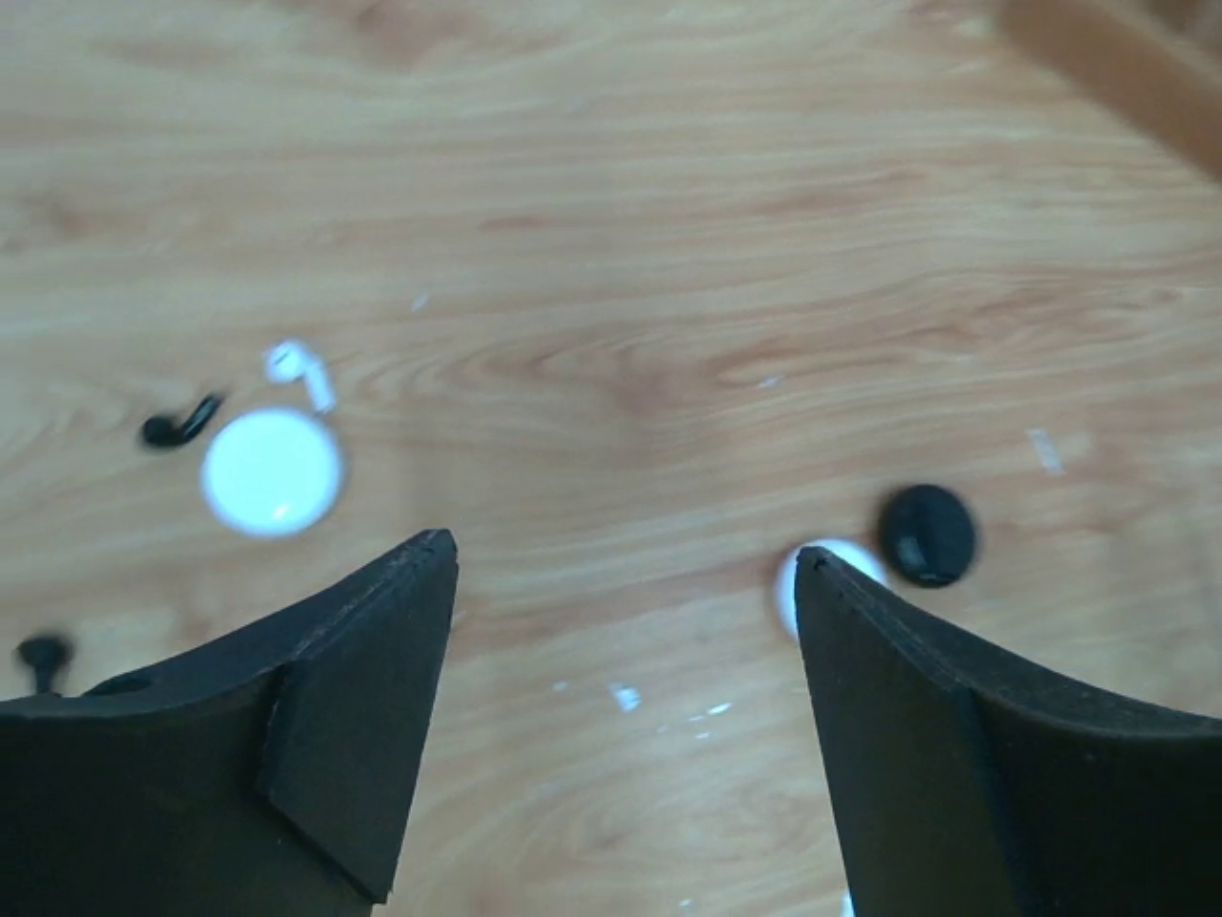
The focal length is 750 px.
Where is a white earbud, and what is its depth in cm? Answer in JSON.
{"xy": [291, 362], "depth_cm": 30.1}
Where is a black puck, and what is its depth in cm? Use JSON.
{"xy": [927, 526], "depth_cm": 34.0}
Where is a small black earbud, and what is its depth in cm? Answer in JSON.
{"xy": [163, 430], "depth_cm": 28.1}
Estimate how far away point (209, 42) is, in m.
0.323
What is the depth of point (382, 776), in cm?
10.9
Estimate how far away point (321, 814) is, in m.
0.088
